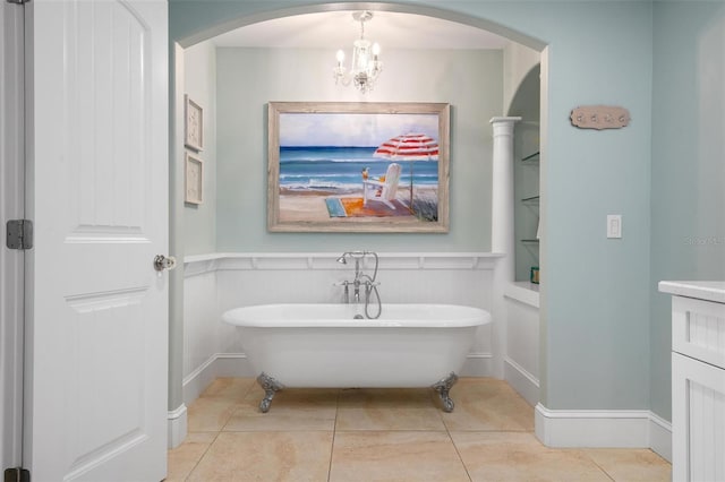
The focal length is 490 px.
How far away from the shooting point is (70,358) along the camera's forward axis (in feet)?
5.48

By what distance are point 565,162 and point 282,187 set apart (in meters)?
2.08

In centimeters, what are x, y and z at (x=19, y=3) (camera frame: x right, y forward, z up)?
(-107, 153, 74)

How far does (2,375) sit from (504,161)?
323 cm

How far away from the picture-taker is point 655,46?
8.21 feet

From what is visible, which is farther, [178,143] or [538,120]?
[538,120]

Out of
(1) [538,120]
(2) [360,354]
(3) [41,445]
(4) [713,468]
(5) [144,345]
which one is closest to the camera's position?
(4) [713,468]

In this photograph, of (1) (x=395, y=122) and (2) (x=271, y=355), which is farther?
(1) (x=395, y=122)

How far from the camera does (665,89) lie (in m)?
2.42

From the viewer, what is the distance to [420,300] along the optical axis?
380cm

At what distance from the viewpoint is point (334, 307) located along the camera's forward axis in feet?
11.8

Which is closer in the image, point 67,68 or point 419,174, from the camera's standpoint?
point 67,68

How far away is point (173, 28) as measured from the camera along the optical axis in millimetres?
2531

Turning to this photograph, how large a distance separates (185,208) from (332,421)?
1621 mm

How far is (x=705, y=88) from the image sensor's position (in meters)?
2.14

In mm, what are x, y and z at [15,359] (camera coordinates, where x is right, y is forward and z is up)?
(-1087, 1532, -371)

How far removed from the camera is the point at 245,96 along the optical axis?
3801mm

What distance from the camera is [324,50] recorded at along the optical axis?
380 cm

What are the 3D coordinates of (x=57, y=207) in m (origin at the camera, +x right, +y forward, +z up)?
(-1.01, 1.61, 0.11)

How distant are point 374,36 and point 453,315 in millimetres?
2091

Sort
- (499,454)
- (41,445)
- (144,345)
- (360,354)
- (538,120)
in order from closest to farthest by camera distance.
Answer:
(41,445)
(144,345)
(499,454)
(360,354)
(538,120)

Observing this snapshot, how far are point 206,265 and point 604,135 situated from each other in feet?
8.77

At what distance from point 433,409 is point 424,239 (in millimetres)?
1311
